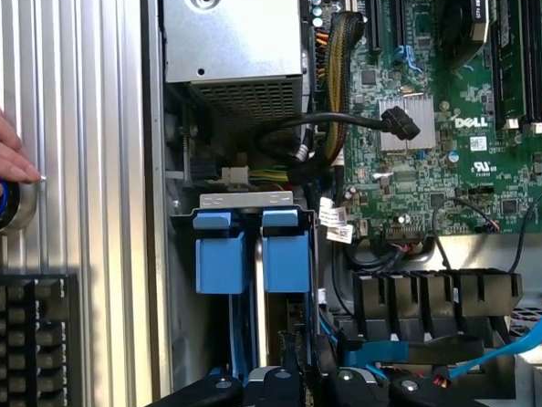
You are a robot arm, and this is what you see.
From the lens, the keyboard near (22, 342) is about 0.30 meters away.
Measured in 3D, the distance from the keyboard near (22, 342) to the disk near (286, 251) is 0.27 meters.
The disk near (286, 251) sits 0.17 meters from the camera.
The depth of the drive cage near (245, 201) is 0.17 meters.
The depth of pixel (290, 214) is 0.16 meters.
